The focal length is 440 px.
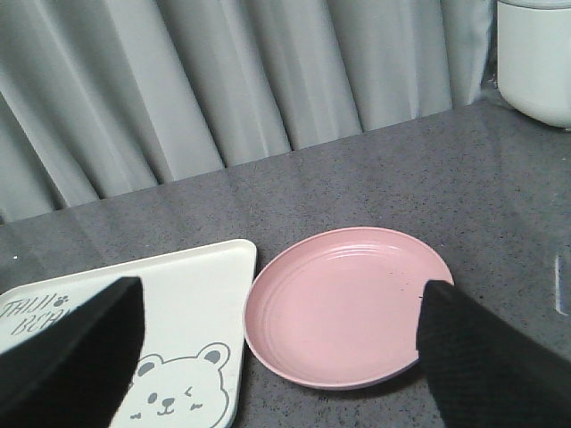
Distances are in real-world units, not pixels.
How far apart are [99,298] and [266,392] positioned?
317mm

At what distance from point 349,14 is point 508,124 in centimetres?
29.5

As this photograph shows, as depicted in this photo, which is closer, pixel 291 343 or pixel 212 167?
pixel 291 343

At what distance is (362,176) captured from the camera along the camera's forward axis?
0.65 meters

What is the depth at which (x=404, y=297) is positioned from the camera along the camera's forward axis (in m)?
0.42

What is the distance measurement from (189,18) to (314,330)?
52.6 cm

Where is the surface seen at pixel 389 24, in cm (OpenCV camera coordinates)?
(16.6, -28.2, 70.2)

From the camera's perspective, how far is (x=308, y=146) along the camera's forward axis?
0.80 m

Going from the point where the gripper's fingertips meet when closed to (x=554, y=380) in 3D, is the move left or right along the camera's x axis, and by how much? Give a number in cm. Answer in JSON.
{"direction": "right", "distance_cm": 4.4}

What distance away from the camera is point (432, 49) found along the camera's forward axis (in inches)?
27.92

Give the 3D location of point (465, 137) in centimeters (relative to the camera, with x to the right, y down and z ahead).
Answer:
(27.1, -9.7, 66.6)

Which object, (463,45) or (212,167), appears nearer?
(463,45)

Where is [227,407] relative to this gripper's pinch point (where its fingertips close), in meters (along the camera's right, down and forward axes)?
(-0.049, 0.145, 0.257)

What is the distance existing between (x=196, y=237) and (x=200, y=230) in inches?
0.69

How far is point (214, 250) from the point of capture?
57.3 centimetres

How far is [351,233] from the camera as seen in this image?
49.9 cm

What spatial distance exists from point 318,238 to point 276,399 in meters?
0.19

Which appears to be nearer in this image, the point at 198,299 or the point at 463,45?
the point at 198,299

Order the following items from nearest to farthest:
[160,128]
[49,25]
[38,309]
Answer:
[38,309] < [49,25] < [160,128]

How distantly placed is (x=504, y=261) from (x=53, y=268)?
2.001 feet

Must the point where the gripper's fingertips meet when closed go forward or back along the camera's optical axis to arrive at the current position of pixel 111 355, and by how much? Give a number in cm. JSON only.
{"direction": "back", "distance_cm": 2.1}

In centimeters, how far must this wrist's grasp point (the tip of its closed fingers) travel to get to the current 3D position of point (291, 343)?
31.2

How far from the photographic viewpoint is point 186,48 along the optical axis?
718 millimetres

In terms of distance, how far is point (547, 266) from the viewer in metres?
0.42

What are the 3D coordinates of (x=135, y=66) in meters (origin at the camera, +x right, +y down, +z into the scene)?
(-0.241, -0.219, 0.716)

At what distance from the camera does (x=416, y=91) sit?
74.5 cm

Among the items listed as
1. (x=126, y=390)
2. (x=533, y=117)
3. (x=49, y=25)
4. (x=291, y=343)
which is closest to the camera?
(x=126, y=390)
